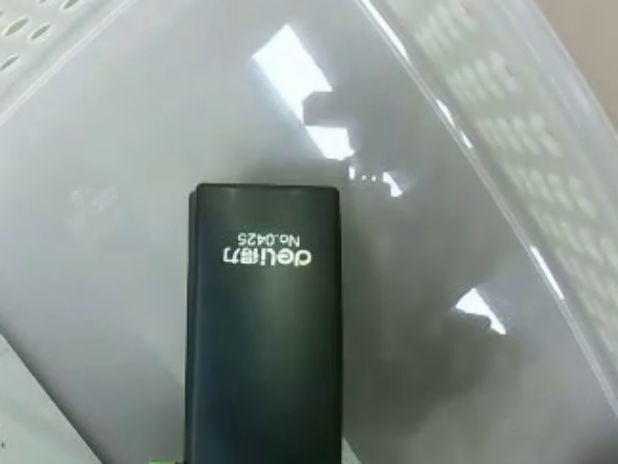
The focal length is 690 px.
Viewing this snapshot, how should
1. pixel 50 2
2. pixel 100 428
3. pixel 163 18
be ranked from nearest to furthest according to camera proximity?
pixel 50 2 → pixel 163 18 → pixel 100 428

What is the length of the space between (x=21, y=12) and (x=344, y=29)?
0.263ft

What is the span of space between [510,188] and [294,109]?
0.06 metres

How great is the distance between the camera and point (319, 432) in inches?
4.53

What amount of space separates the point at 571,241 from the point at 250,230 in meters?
0.08

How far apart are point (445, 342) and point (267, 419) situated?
0.273 ft

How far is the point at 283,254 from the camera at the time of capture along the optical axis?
0.12m

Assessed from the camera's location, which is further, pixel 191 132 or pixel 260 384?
pixel 191 132

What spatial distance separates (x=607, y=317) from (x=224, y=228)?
99 mm

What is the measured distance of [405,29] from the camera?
0.560 ft

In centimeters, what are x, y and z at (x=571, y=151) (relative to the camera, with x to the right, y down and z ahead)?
(4.5, -1.4, 11.2)

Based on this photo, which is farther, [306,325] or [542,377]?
[542,377]

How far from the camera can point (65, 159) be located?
18.5 centimetres

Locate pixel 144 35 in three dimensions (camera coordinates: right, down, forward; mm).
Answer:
(-43, -54, 178)

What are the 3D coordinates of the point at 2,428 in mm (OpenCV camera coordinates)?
(-82, 53, 169)

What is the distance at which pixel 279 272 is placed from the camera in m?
0.12

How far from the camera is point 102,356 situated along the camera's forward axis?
0.19 metres

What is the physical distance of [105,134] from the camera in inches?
7.20

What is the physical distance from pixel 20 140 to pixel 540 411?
168mm

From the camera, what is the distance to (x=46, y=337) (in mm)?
195

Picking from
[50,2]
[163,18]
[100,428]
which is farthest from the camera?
[100,428]

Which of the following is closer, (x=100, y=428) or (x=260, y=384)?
(x=260, y=384)

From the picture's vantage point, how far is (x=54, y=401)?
197 mm
